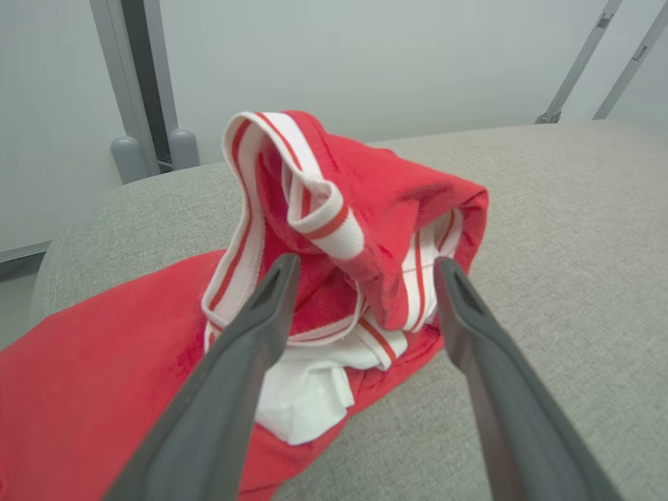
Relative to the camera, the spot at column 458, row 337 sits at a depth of 8 centimetres.
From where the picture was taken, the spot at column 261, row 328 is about 8 centimetres away.
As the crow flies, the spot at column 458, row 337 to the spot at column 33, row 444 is 18 centimetres.
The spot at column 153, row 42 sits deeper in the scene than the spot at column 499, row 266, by 22 centimetres.
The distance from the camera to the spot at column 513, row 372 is 6 centimetres.
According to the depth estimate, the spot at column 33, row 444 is 15 centimetres from the camera.
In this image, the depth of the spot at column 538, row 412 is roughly 6 centimetres.
